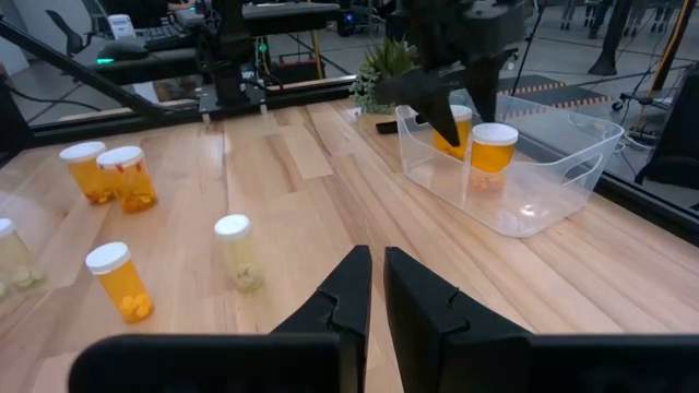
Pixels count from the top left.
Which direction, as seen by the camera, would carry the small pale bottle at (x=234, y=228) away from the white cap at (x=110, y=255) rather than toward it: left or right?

right

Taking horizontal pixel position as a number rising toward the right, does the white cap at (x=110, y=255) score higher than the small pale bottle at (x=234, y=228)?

no

